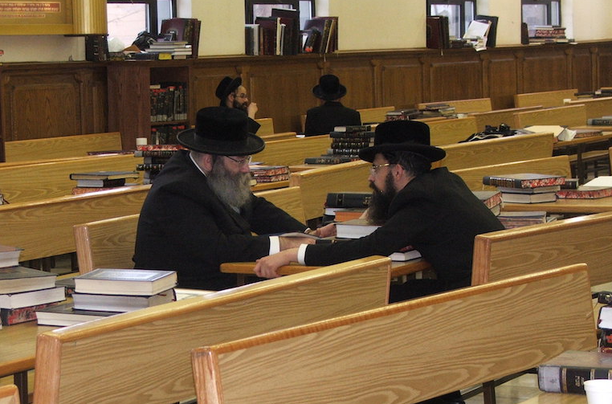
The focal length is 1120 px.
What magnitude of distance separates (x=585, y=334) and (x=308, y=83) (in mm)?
8965

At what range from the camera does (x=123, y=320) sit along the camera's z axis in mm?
2190

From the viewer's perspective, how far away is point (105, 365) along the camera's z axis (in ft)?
7.16

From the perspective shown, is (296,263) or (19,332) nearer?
(19,332)

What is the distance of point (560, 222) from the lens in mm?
3545

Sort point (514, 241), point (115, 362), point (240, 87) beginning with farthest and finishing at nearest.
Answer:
point (240, 87), point (514, 241), point (115, 362)

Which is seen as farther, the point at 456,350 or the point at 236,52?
the point at 236,52

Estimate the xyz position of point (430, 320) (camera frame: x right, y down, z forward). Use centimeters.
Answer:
(25, 24, 224)

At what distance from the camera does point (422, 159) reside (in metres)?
4.05

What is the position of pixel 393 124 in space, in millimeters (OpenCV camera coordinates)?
(325, -288, 4136)

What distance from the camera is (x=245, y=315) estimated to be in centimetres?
255

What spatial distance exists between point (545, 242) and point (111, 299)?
142cm

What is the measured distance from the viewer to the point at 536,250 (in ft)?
11.2

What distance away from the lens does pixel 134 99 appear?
9314mm

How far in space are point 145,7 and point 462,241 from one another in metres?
7.10

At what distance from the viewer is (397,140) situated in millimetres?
4094

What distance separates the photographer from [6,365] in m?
2.46

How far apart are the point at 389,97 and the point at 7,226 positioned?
848cm

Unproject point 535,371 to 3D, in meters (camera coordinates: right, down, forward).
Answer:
(0.86, 0.64, 4.22)

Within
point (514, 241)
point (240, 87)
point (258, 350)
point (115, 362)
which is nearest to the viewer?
point (258, 350)

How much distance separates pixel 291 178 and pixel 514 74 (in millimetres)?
9203

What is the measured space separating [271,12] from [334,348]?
9.29 metres

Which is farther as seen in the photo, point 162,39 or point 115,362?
point 162,39
